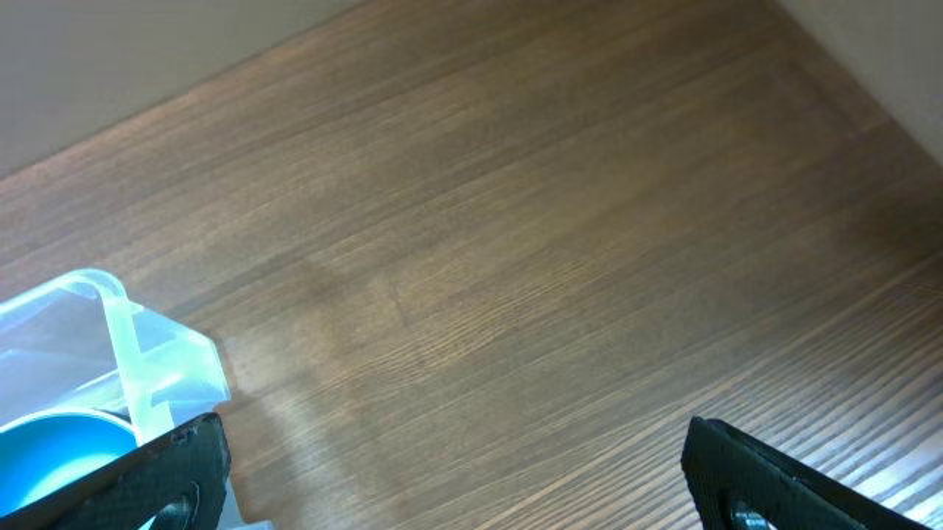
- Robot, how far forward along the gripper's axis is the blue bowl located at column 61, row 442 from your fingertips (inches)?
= 7.5
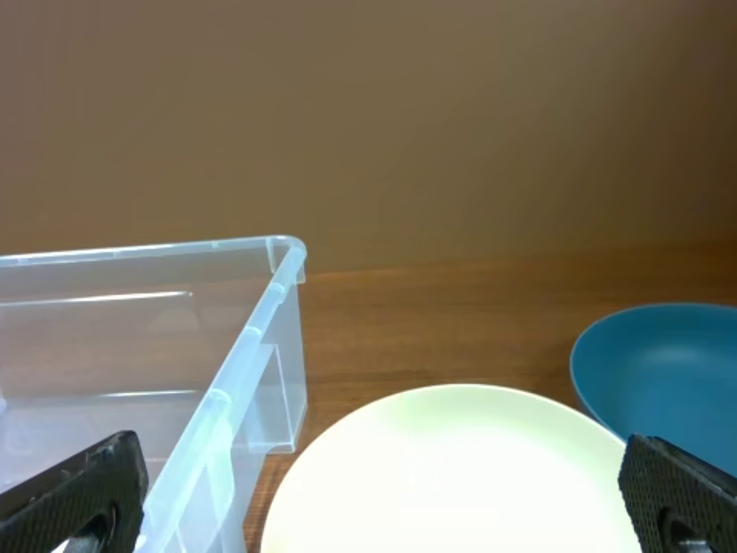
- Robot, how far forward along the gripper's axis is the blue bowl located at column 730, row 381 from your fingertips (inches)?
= 9.5
